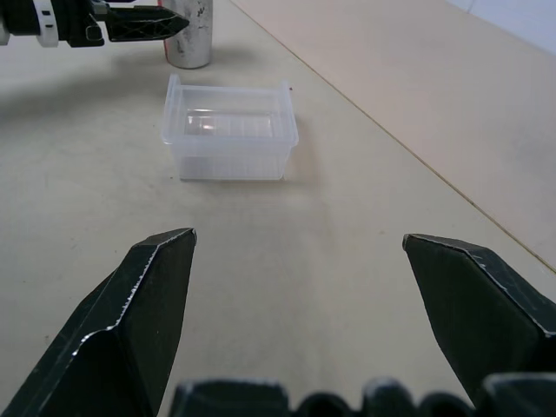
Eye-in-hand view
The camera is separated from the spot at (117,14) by 0.308 m.
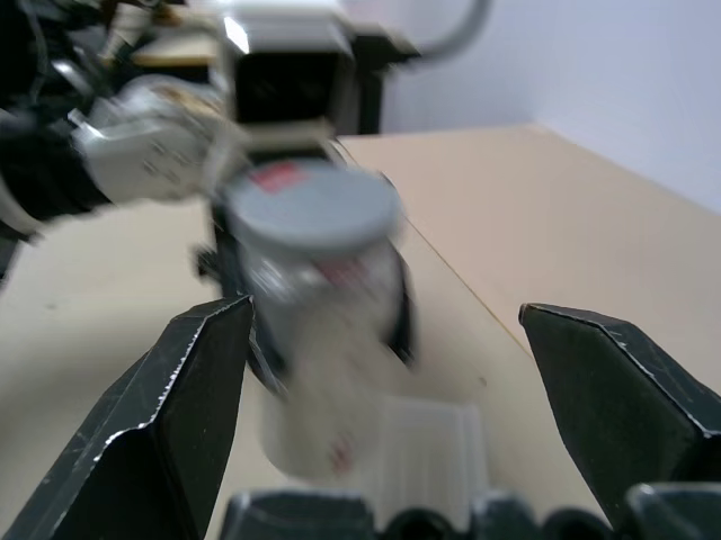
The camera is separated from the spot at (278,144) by 0.174 m.
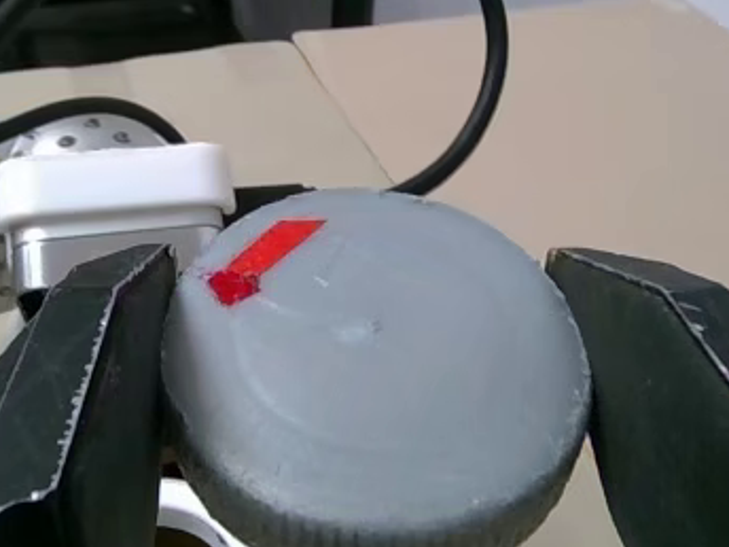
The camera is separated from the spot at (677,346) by 0.076 m.
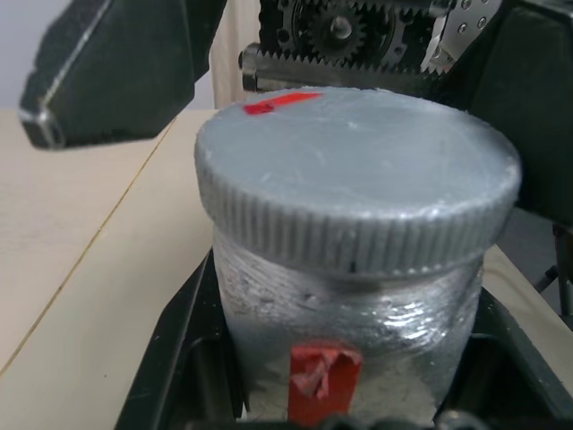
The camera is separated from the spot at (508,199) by 0.052 m.
